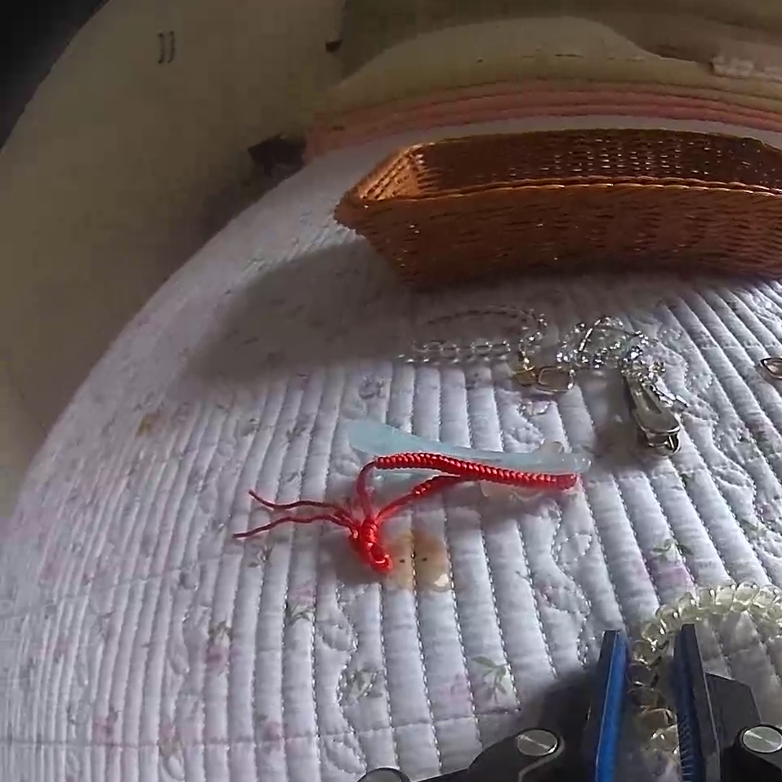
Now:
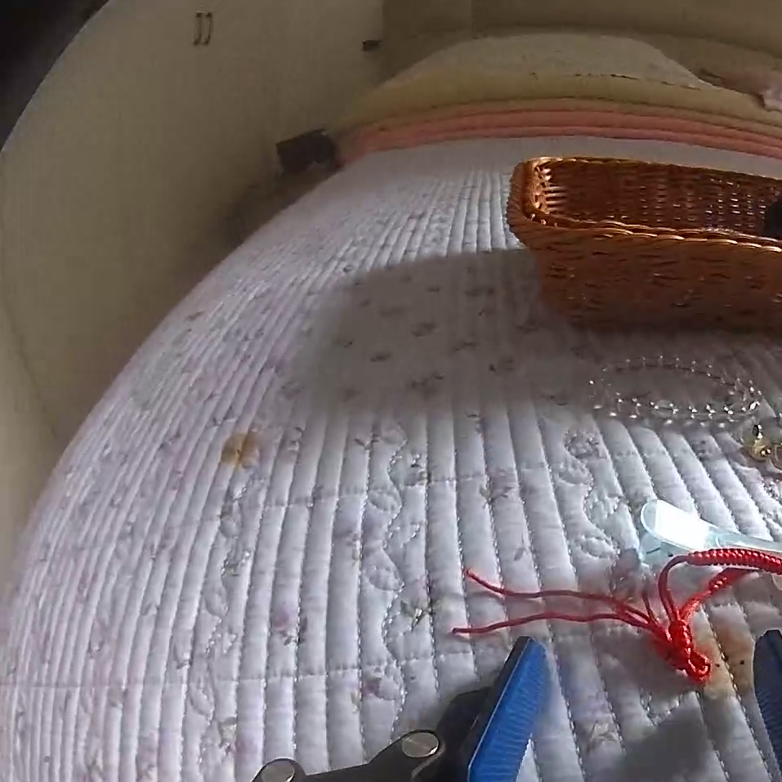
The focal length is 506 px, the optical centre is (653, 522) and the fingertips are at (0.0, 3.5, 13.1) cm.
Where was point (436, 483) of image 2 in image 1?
[261, 431]
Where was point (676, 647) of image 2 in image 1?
[361, 541]
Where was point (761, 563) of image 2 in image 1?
[440, 465]
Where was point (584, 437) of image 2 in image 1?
[376, 382]
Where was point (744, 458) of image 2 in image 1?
[511, 384]
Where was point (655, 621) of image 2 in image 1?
[355, 521]
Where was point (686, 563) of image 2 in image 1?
[378, 469]
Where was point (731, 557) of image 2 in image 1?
[411, 461]
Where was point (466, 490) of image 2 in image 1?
[278, 434]
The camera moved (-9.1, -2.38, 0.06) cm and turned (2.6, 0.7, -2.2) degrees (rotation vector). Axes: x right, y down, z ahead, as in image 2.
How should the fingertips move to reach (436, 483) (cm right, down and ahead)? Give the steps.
In image 1: (261, 431)
Lens distortion: too large to triangulate
Depth: about 16.0 cm
Right of the camera: about -7.3 cm
Down from the camera: about -1.3 cm
From the fingertips = (right, down, depth) - fingertips = (-7.3, -1.3, 16.0) - (0.0, 3.5, 13.1) = (-7.3, -4.8, 2.9) cm
Between the fingers? no
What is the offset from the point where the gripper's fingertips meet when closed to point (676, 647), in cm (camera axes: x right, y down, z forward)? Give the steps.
In image 1: (361, 541)
Lens distortion: too large to triangulate
Depth: about 12.6 cm
Right of the camera = (x - centre x) * depth / focal length = (676 - 653) * 12.6 / 506 = 0.6 cm
Down from the camera = (y - centre y) * depth / focal length = (647 - 522) * 12.6 / 506 = 3.1 cm
From the fingertips = (right, down, depth) - fingertips = (0.6, 3.1, 12.6) - (0.0, 3.5, 13.1) = (0.6, -0.4, -0.5) cm
Between the fingers? yes
